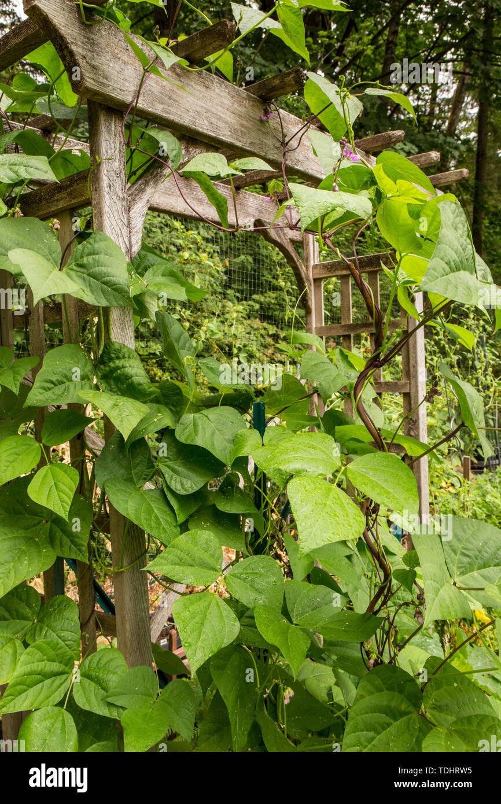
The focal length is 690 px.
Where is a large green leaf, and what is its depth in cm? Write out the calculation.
Location: (453, 259)
Edge pixels: (449, 201), (457, 301)
Apparent span = √((457 - 449)² + (301 - 201)²) = 100 px
Actual span ≈ 14.8 cm
Depth = focal length × actual span / apparent span = 690 × 14.8 / 100 = 102.1 cm
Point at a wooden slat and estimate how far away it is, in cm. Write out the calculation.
Location: (122, 334)
Edge pixels: (98, 26), (137, 663)
Apparent span = √((137 - 98)² + (663 - 26)²) = 638 px
Actual span ≈ 144.2 cm
Depth = focal length × actual span / apparent span = 690 × 144.2 / 638 = 156.0 cm
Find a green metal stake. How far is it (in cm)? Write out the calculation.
Location: (262, 479)
Edge pixels: (257, 552), (261, 402)
Apparent span = √((261 - 257)² + (552 - 402)²) = 150 px
Actual span ≈ 36.6 cm
Depth = focal length × actual span / apparent span = 690 × 36.6 / 150 = 168.4 cm
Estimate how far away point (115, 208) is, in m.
1.584
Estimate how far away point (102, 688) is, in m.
1.359
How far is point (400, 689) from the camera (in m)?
1.187
